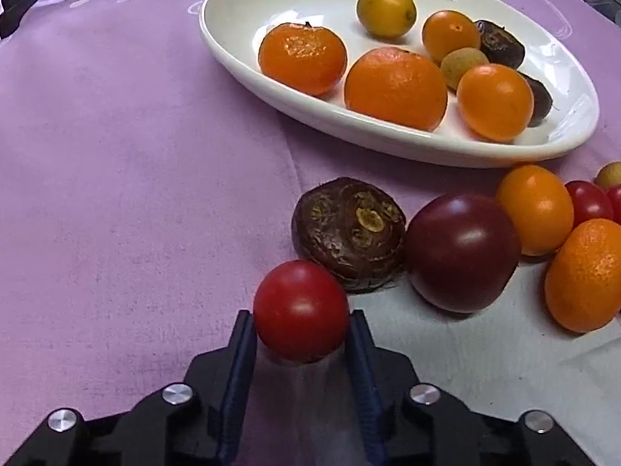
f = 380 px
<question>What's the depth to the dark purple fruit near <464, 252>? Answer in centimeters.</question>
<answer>10.9</answer>
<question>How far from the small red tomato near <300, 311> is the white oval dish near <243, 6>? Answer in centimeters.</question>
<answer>21.2</answer>
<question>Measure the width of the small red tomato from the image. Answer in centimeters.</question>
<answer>2.8</answer>
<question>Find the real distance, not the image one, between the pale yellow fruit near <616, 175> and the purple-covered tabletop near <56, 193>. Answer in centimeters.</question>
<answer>28.6</answer>
